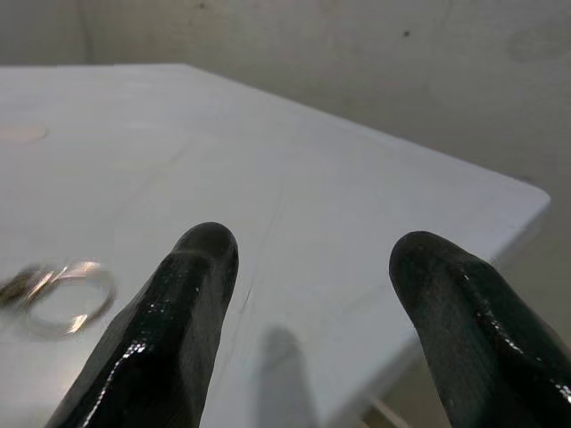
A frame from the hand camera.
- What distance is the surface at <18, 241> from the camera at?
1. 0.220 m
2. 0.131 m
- 1
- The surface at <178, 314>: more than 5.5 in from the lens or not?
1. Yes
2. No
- 2
